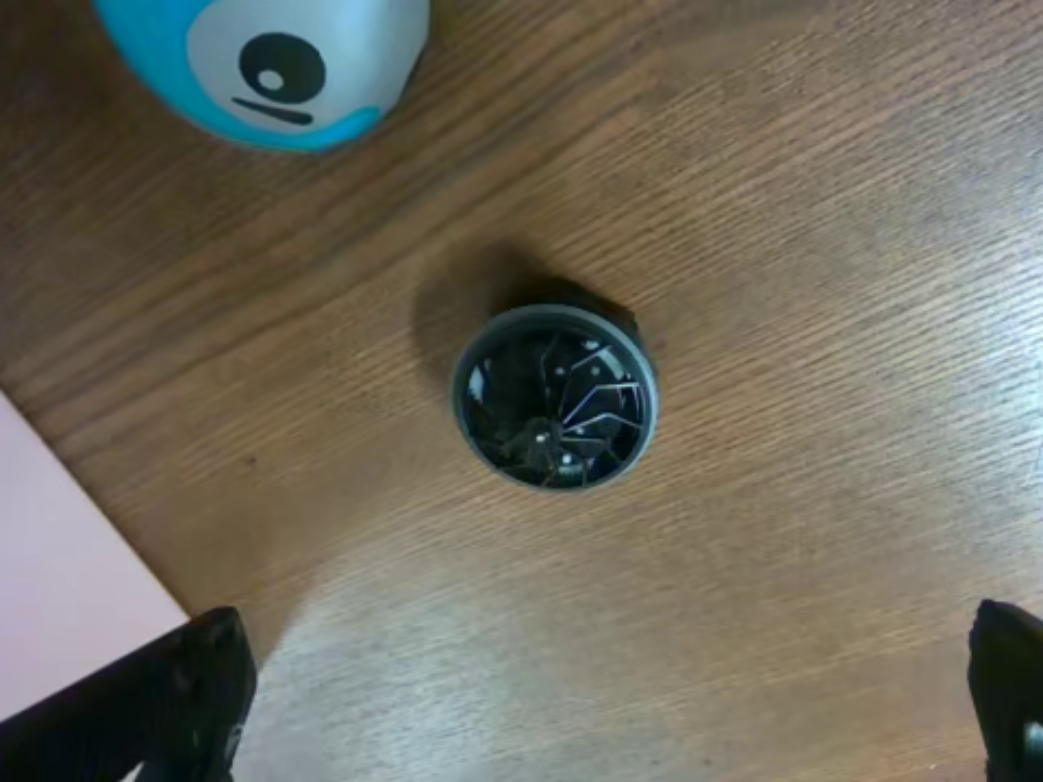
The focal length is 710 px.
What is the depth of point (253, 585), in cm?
25.0
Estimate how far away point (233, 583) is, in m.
0.25
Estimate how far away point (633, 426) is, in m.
0.18
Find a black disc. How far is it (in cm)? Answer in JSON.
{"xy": [553, 400], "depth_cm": 17.4}
